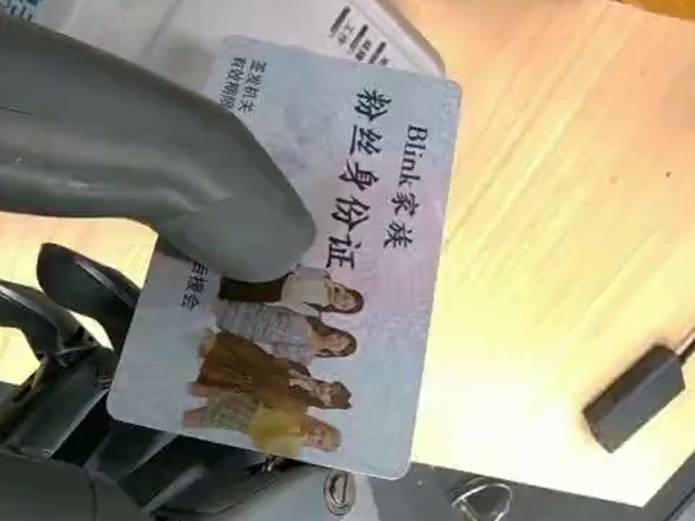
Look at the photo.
the spot at pixel (258, 347) distance from lens - 118 mm
the spot at pixel (636, 373) z distance from camera - 428 mm
measured depth of the spot at pixel (388, 134) - 134 mm
sensor-to-spot at pixel (360, 334) distance - 121 mm
the spot at pixel (299, 444) depth (from camera) - 114 mm
